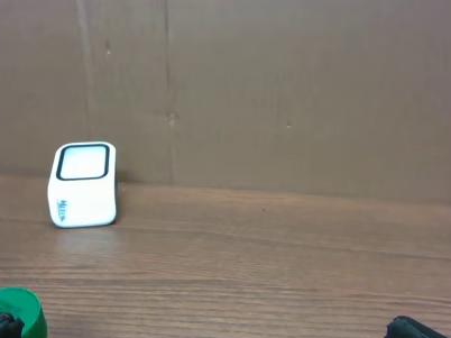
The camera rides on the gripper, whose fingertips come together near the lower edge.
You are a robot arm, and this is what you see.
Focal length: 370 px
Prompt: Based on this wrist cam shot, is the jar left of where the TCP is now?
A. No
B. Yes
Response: B

